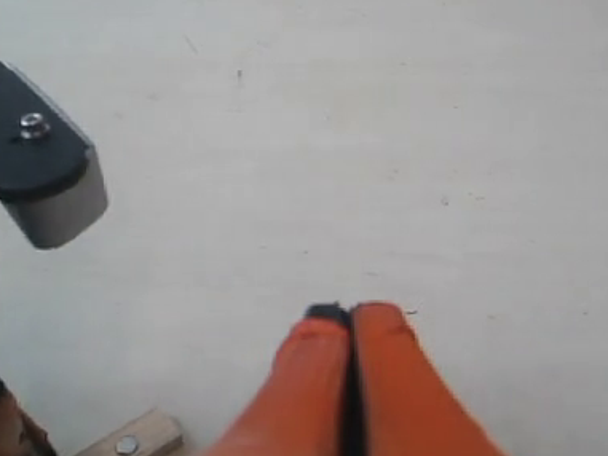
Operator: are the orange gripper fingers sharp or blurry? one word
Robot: Blurry
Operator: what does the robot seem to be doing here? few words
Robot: Unclear, gripper over a mostly bare pale surface
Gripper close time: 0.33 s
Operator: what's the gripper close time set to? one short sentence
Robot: The gripper close time is 0.33 s.
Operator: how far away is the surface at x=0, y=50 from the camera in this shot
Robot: 56.7 cm.
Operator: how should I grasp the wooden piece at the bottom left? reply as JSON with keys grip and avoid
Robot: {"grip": "pinch across its two long sides", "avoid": "pressing on the metal fastener on top"}
